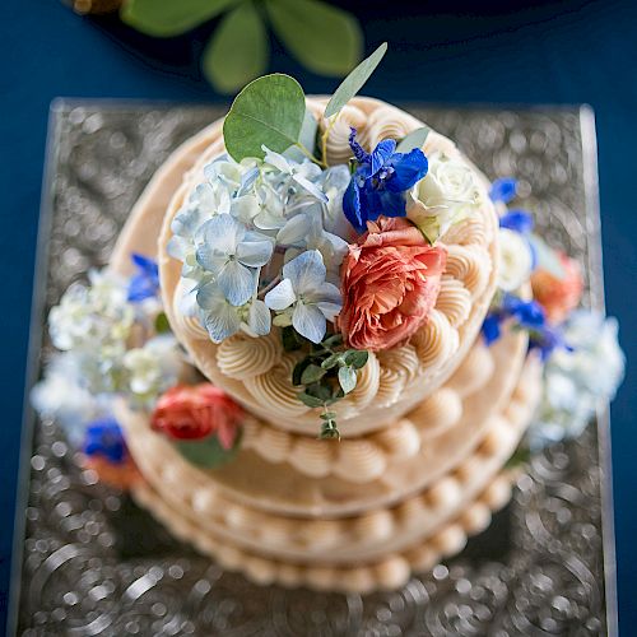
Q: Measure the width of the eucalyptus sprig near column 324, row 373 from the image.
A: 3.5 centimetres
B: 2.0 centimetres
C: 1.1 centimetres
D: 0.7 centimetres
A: A
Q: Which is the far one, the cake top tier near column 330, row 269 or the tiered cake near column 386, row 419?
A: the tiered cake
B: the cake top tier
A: A
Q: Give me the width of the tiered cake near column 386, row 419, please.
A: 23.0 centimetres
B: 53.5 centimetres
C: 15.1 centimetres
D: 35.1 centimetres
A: A
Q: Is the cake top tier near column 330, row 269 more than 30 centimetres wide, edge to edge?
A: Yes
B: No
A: B
